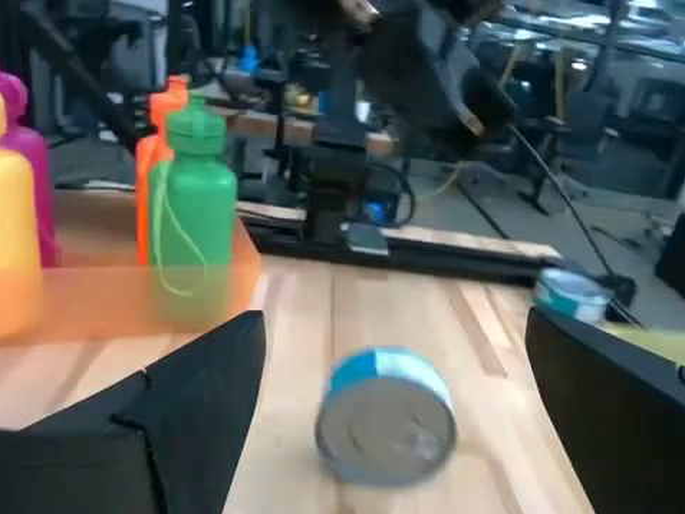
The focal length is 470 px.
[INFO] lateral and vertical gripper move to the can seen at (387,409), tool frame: Right by 0.3 cm, then down by 11.2 cm.
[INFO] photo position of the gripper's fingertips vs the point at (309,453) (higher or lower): Higher.
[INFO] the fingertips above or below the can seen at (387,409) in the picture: Above.
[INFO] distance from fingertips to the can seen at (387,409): 15.8 cm.
